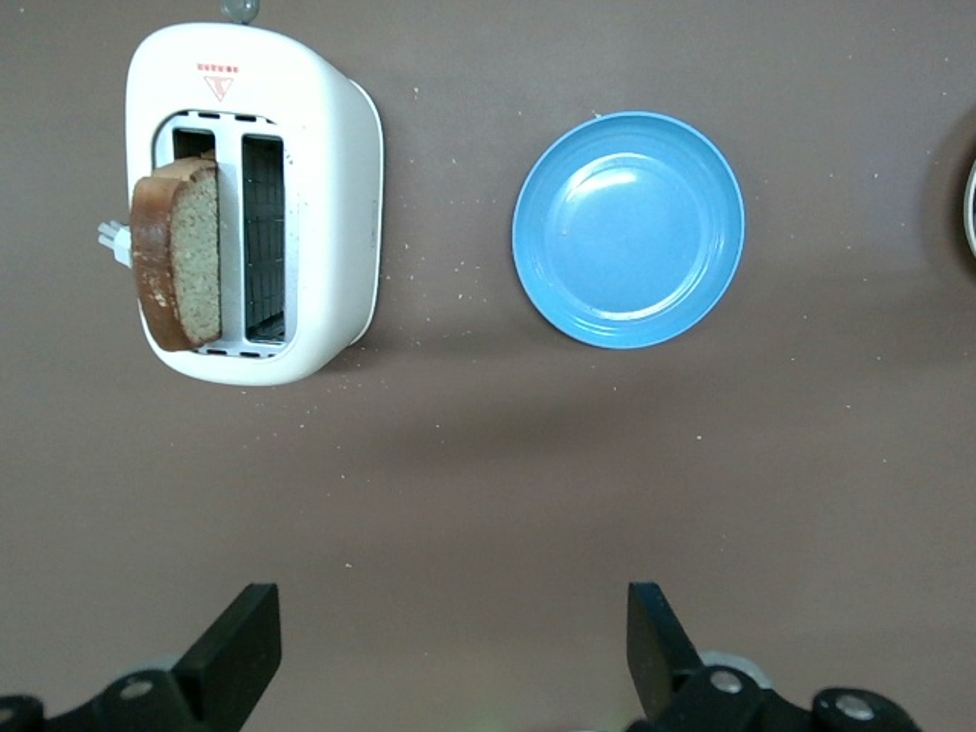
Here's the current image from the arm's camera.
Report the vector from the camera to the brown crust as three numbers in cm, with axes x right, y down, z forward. (-17.5, -9.5, 30.7)
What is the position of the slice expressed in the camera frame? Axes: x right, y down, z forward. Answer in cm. (-16.8, -8.0, 31.0)
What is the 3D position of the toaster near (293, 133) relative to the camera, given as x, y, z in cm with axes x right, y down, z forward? (-12.0, -14.4, 35.3)
